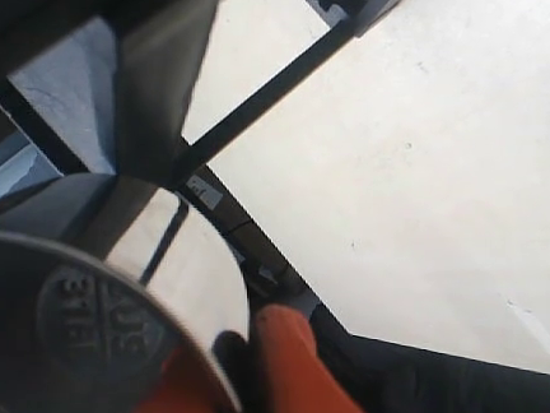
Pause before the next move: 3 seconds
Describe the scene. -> A shiny, rounded metal object with raised markings fills the lower left, with an orange gripper finger beside its rim. A large pale surface takes up much of the right side, and dark bars cross the upper left. The view is tilted, with dark areas along the bottom.
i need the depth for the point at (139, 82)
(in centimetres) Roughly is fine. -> approximately 11 centimeters
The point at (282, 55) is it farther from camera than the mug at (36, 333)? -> yes
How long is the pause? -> 3 seconds
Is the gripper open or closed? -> It's hard to tell, because the orange finger is only partly in view beside the shiny rim.
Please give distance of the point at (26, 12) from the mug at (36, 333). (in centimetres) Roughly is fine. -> approximately 9 centimeters
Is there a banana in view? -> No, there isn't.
